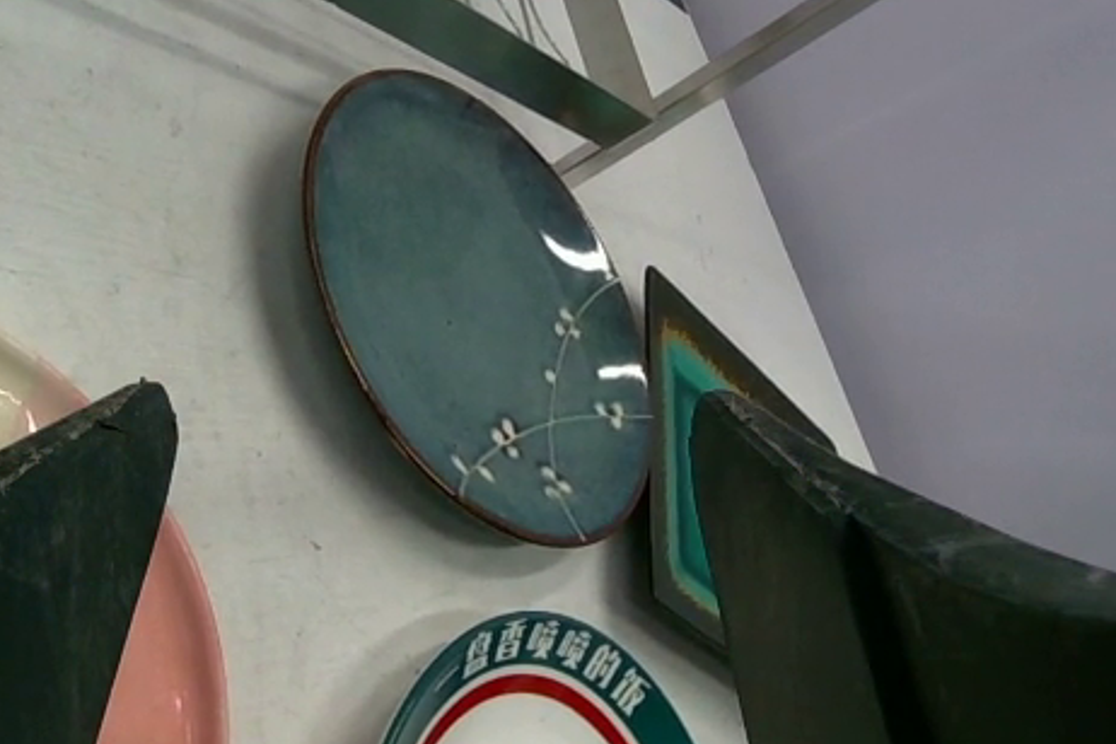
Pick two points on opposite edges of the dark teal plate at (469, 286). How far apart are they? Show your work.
Real size ≈ 20.5 cm
Edges: (368, 76), (588, 541)
Size in the image = √((588 − 368)² + (541 − 76)²) = 514 px
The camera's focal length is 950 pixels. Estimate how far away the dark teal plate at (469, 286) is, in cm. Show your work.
Distance from the camera = focal length × real size ÷ size in the image = 950 × 20.5 ÷ 514 = 37.9 cm
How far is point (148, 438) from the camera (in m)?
0.140
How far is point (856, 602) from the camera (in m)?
0.085
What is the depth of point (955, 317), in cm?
76.7
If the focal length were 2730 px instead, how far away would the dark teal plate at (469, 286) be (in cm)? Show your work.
Distance from the camera = focal length × real size ÷ size in the image = 2730 × 20.5 ÷ 514 = 108.9 cm
